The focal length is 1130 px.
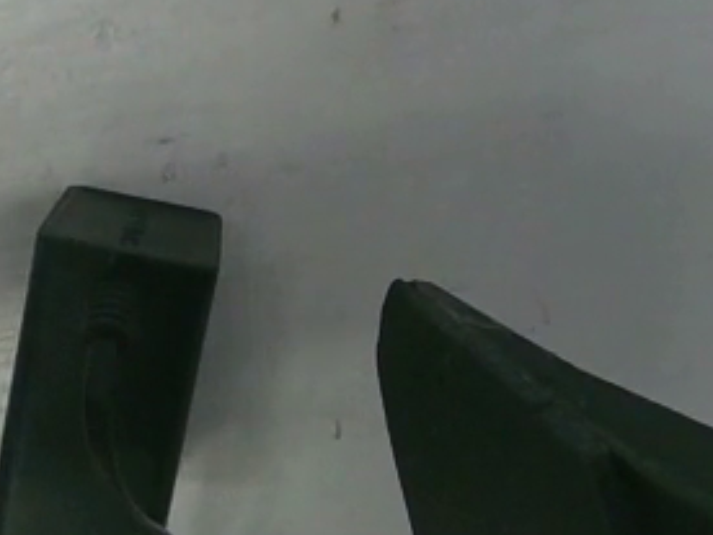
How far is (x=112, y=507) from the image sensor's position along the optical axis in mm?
161

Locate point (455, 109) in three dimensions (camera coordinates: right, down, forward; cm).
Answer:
(1.5, -2.5, 18.4)

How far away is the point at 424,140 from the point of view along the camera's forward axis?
18.5cm

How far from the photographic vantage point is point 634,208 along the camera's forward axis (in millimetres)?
192

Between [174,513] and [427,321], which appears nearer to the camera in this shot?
[427,321]

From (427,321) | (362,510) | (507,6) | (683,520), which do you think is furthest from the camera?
(362,510)

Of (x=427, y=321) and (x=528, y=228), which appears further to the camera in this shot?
(x=528, y=228)

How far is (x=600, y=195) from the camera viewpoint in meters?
0.19

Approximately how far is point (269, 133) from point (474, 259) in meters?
0.04

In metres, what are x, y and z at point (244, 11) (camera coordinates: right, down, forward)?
(-0.018, -0.041, 0.176)

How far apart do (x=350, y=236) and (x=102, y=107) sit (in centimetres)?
4.6

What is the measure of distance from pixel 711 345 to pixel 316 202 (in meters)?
0.07

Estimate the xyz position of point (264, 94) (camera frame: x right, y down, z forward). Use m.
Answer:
(-0.015, -0.028, 0.180)

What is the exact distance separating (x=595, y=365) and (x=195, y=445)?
0.221 ft

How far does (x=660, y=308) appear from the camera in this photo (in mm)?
197

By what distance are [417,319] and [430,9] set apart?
0.206 ft

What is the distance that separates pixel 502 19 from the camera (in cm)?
18.1

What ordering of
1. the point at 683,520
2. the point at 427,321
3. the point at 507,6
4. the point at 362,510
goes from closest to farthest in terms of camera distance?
the point at 683,520 < the point at 427,321 < the point at 507,6 < the point at 362,510

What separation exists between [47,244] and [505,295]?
0.253 feet

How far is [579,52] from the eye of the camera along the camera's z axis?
18.4cm

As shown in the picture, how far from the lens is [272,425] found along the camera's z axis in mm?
196

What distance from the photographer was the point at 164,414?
6.30 inches
